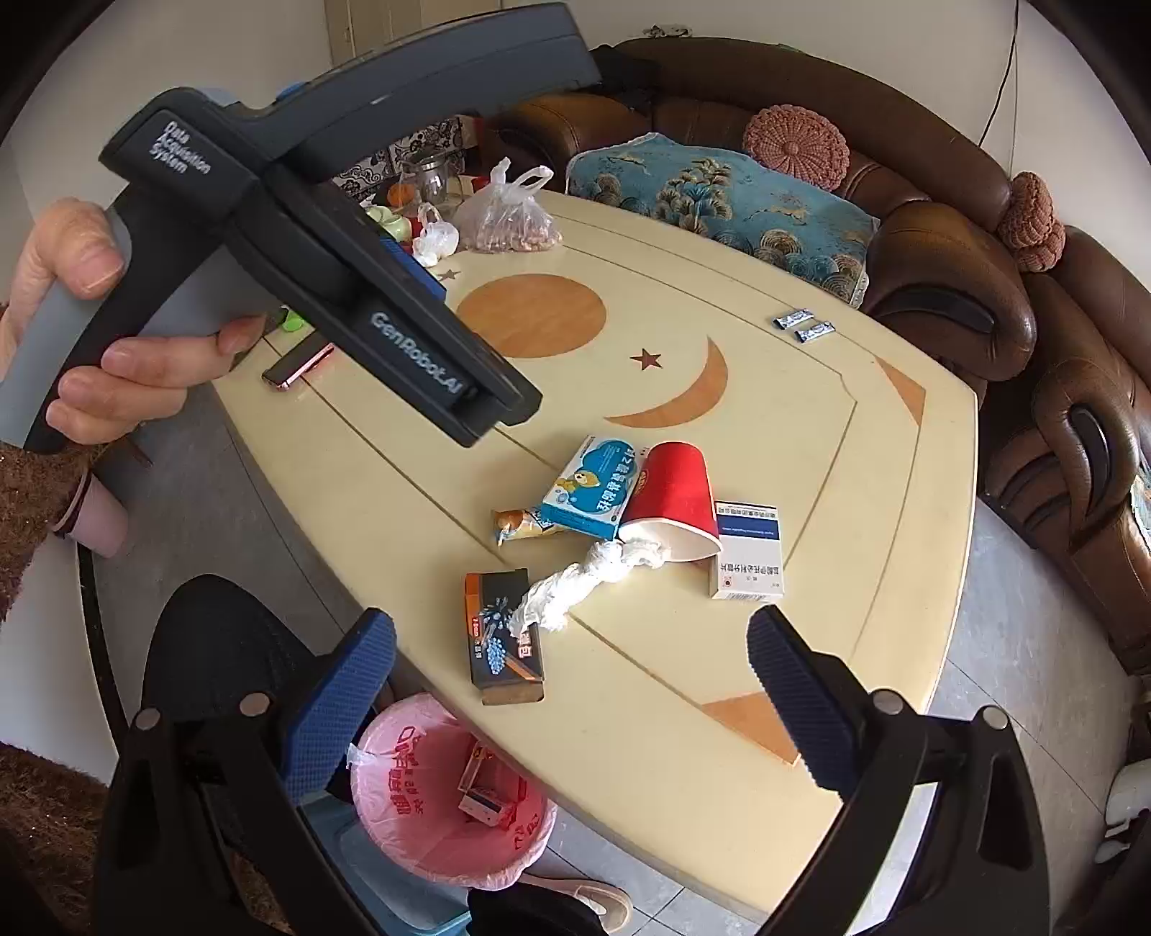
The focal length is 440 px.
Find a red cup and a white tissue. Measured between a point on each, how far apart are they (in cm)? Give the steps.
Red cup: at (669, 508), depth: about 32.7 cm
White tissue: at (609, 560), depth: about 33.3 cm
Gap across the image: about 6.0 cm
Depth gap = 33.3 - 32.7 = 0.6 cm
Straight-line distance = sqrt(gap across the image^2 + depth gap^2) = sqrt(6.0^2 + 0.6^2) = 6.0 cm
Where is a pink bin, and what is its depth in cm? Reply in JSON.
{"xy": [405, 791], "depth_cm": 49.5}
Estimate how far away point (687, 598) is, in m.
0.349
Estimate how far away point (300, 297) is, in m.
0.072
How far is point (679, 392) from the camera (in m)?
0.473
